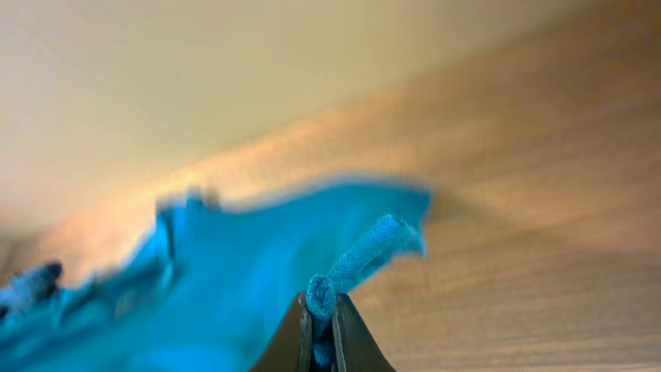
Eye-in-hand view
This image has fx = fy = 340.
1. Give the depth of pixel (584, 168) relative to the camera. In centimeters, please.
Approximately 45.1 centimeters.
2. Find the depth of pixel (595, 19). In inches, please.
Approximately 20.8 inches.
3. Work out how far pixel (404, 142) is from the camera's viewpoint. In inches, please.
Approximately 22.6 inches.
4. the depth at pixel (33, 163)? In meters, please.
Approximately 0.684 meters.
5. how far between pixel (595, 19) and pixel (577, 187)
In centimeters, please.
Approximately 29.5 centimeters.
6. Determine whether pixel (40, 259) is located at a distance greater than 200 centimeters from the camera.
No.
